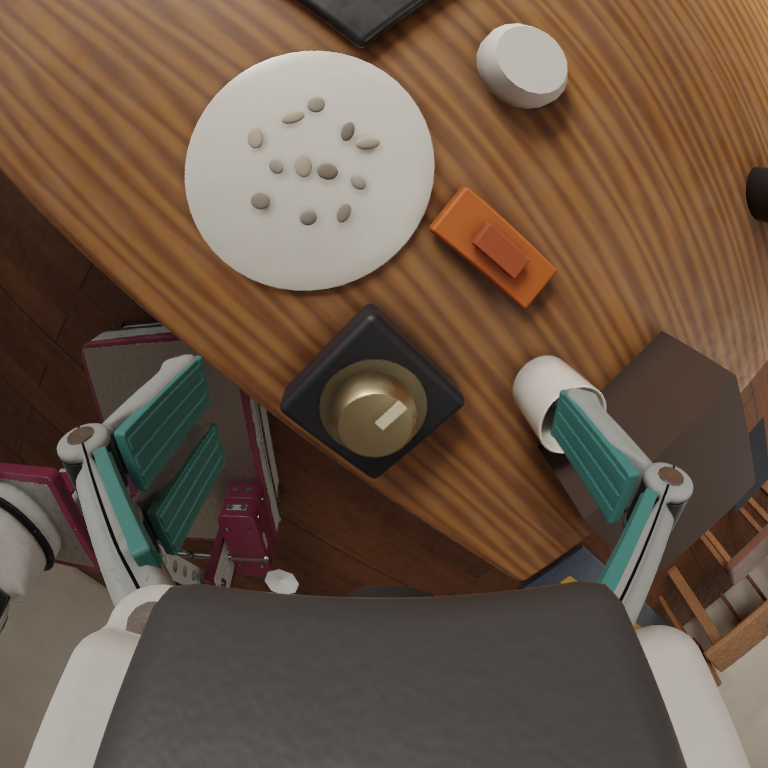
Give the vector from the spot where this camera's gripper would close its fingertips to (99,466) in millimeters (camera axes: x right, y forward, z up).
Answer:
(-60, -64, -7)

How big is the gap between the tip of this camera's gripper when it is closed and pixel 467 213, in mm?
311

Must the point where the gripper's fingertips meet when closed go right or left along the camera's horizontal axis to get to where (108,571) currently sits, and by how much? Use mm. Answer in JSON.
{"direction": "left", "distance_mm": 46}

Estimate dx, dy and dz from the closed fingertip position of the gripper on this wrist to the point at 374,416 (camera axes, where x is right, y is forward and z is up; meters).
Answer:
(-0.009, 0.249, -0.021)

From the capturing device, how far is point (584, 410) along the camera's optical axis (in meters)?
0.115

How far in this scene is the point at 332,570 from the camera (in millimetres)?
1760

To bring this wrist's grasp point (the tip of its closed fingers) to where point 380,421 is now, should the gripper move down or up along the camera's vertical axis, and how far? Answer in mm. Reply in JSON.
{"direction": "down", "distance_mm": 26}

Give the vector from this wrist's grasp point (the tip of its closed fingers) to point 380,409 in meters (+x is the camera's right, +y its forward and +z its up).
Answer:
(-0.004, 0.247, -0.014)

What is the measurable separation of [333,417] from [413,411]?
79 millimetres

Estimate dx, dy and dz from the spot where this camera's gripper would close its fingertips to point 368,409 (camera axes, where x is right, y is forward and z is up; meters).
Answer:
(-0.015, 0.246, -0.014)

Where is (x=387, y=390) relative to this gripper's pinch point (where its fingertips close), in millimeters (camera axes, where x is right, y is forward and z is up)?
(3, 244, 4)

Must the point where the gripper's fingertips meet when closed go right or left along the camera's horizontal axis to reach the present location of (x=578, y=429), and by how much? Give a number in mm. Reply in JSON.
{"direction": "right", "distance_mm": 60}

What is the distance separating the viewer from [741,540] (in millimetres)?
2256

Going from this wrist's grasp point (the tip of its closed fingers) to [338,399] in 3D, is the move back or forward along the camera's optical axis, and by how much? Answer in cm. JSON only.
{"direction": "forward", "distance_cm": 25.5}

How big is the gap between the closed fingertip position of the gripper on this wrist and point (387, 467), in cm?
33.9

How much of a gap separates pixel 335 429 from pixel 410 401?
7.9 cm

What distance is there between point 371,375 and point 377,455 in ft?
0.270

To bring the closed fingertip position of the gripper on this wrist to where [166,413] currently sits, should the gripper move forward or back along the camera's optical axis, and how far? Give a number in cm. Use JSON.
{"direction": "back", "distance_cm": 3.2}

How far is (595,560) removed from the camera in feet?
6.271

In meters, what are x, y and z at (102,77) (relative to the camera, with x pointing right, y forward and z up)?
(-0.319, 0.275, 0.347)
